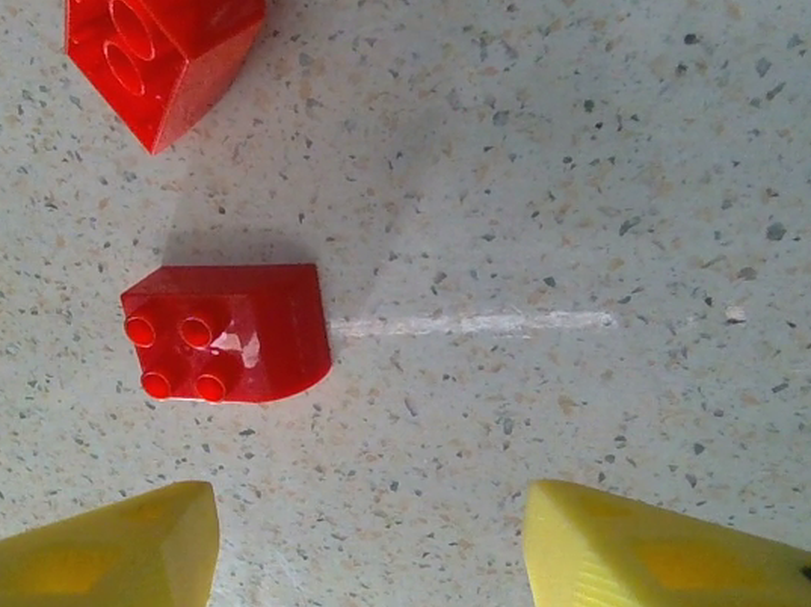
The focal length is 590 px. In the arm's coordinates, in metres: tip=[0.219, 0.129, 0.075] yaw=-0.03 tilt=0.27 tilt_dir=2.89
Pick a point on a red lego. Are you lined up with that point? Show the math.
Red lego: pixel (218, 332)
Where the gripper would land: (433, 325)
Gap right in the image: about -0.049 m
Gap up in the image: about 0.003 m
Image right, in the arm's axes = (cos(yaw), sin(yaw)) = (cos(-0.03), sin(-0.03)) = (1.000, -0.030)
Image up, in the arm's axes = (-sin(yaw), cos(yaw)) = (0.030, 1.000)
Move = gap right * image right + gap up * image up = -0.049 * (1.000, -0.030) + 0.003 * (0.030, 1.000) = (-0.049, 0.004) m
New position = tip + move = (0.219, 0.129) + (-0.049, 0.004) = (0.170, 0.133) m
Distance to move = sqrt((-0.049)^2 + 0.004^2) = 0.049 m
Lined up (within 0.02 m)? 0.049 >= 0.02, so no
